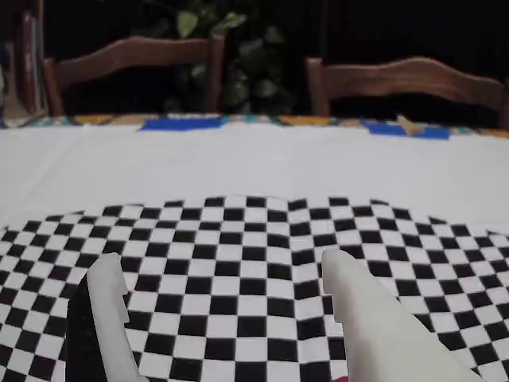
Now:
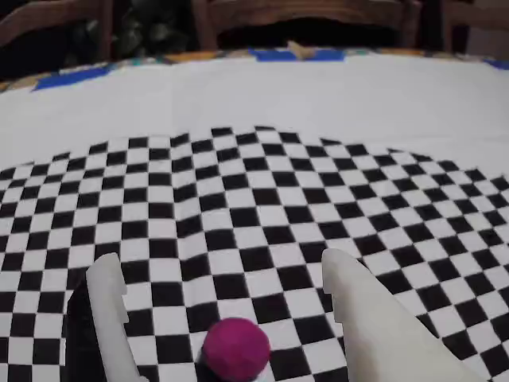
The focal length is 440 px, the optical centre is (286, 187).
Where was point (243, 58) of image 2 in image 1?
[356, 128]
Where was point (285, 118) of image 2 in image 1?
[396, 194]
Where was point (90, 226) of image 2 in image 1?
[206, 277]
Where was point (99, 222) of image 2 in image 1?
[216, 275]
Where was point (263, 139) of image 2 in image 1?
[378, 213]
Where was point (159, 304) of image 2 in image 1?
[274, 358]
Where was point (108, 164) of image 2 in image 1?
[225, 219]
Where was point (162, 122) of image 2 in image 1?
[279, 185]
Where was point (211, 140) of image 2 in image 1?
[328, 209]
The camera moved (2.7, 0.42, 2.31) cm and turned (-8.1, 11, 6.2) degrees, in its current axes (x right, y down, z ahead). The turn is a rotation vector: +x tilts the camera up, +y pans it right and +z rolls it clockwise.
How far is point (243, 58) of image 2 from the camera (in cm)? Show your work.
In image 1: (356, 128)
Lens distortion: too large to triangulate
Estimated depth ≈ 57.0 cm
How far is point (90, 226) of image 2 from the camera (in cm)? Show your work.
In image 1: (206, 277)
Lens distortion: too large to triangulate
Estimated depth ≈ 29.1 cm
